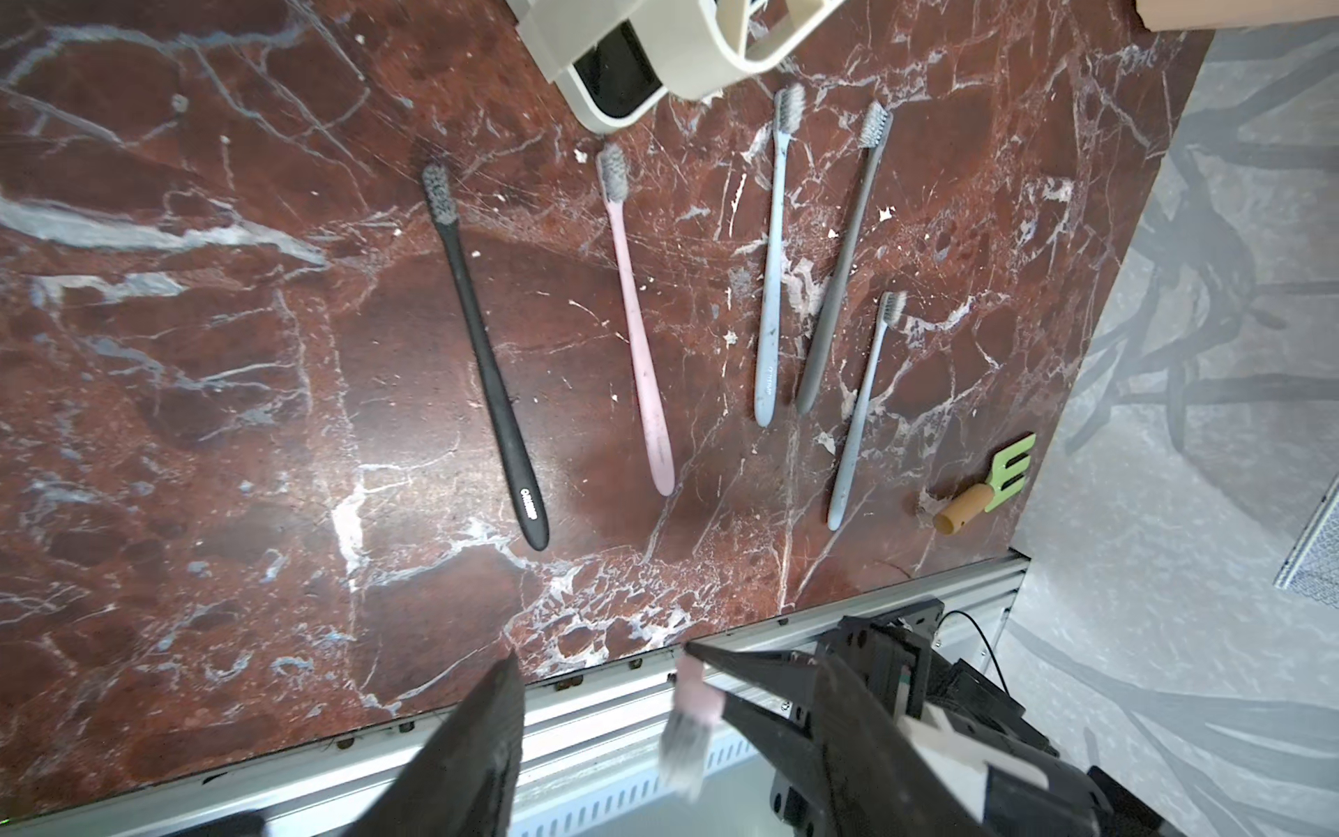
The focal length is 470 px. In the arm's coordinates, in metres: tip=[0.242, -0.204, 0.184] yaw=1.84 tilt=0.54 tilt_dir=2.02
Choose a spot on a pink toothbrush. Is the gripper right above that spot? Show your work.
Pink toothbrush: at (611, 164)
Where the gripper would land: (492, 411)
Offset right in the image: about 0.064 m
Offset up in the image: about 0.104 m
Image right, in the arm's axes = (cos(yaw), sin(yaw)) = (cos(1.84), sin(1.84)) = (-0.266, 0.964)
Image up, in the arm's axes = (-sin(yaw), cos(yaw)) = (-0.964, -0.266)
Move = offset right * image right + offset up * image up = 0.064 * (-0.266, 0.964) + 0.104 * (-0.964, -0.266) = (-0.117, 0.034) m
Goal = tip + move = (0.242, -0.204) + (-0.117, 0.034) = (0.125, -0.170) m
Length of the move = sqrt((-0.117)^2 + 0.034^2) = 0.122 m
Lined up (within 0.02 m)? 0.122 >= 0.02, so no
